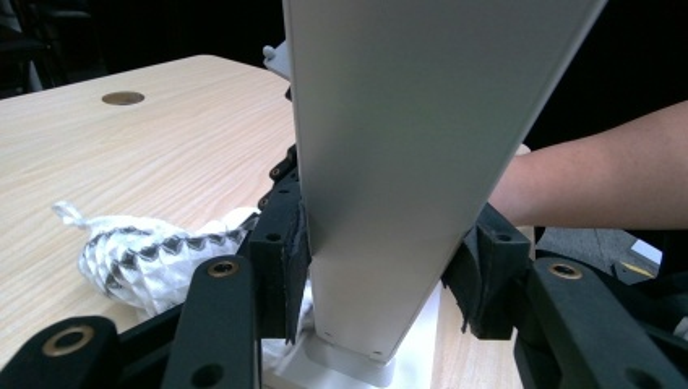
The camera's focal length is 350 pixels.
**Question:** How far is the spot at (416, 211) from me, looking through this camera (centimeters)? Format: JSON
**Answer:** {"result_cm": 7.6}

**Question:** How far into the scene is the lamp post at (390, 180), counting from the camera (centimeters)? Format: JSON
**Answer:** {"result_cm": 7.1}

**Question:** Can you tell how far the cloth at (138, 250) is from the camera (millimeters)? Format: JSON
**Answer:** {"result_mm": 161}

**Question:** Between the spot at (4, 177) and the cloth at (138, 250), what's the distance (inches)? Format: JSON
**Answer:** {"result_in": 9.5}

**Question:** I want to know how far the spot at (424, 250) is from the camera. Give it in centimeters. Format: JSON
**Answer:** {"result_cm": 8.4}

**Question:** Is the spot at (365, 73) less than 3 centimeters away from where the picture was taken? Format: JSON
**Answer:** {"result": false}

